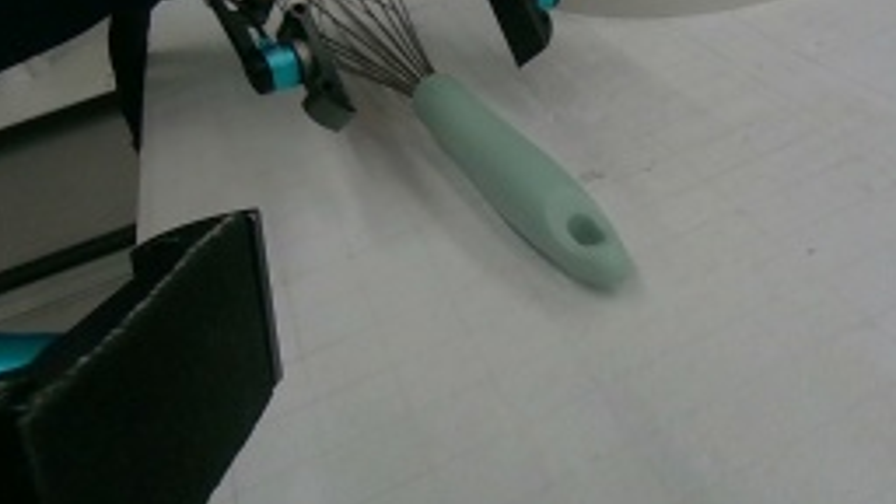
Am I right that the pale green plastic handle at [540, 197] is wider than 5 centimeters?
[1] Yes [2] No
[2]
